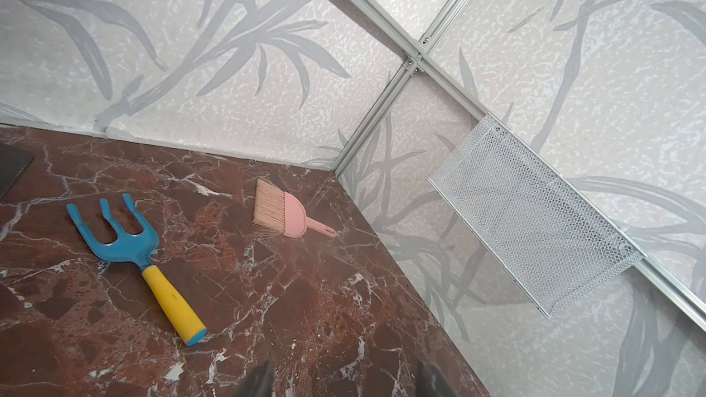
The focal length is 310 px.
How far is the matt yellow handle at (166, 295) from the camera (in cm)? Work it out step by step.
Actual span: about 10.3 cm
Opposite edges: (147, 268), (199, 340)
Apparent span = sqrt((199 - 147)^2 + (340 - 268)^2) = 89 px
Distance = focal length * actual span / apparent span = 310 * 10.3 / 89 = 35.9 cm
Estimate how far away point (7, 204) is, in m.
0.34
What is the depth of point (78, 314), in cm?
31.0
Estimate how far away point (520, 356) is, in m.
0.69
